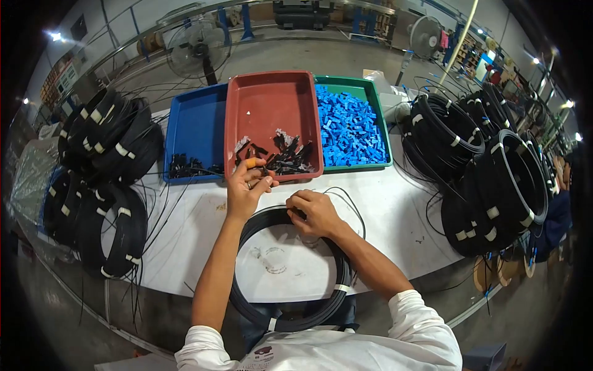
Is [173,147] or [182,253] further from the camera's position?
[173,147]

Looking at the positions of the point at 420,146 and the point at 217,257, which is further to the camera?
the point at 420,146

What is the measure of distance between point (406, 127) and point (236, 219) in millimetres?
621

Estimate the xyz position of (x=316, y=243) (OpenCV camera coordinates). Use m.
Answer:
(0.052, 0.135, 0.444)

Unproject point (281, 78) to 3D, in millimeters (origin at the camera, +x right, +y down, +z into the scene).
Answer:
(-45, -365, 562)

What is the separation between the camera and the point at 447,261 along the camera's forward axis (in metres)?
0.39

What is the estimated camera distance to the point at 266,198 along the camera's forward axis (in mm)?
500

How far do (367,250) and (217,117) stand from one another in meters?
0.59

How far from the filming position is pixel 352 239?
381 mm

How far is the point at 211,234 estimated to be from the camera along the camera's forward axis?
449 millimetres

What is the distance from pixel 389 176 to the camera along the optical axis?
53.7 centimetres

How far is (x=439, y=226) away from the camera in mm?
450

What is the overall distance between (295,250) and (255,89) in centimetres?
50.2

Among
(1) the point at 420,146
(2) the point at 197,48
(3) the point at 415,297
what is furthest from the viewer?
(2) the point at 197,48

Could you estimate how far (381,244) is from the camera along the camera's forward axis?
44.7 cm

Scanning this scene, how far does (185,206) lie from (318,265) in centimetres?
40.5

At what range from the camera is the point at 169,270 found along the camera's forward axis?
1.285 ft

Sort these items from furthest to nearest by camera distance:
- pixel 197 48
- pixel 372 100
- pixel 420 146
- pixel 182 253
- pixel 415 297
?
pixel 197 48
pixel 372 100
pixel 420 146
pixel 182 253
pixel 415 297

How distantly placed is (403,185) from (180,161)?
2.315ft

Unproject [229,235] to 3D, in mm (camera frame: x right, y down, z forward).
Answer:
(-125, 92, 339)

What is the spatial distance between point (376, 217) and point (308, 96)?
1.384 ft

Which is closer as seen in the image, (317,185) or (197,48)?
(317,185)

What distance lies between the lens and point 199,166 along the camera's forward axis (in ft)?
1.72
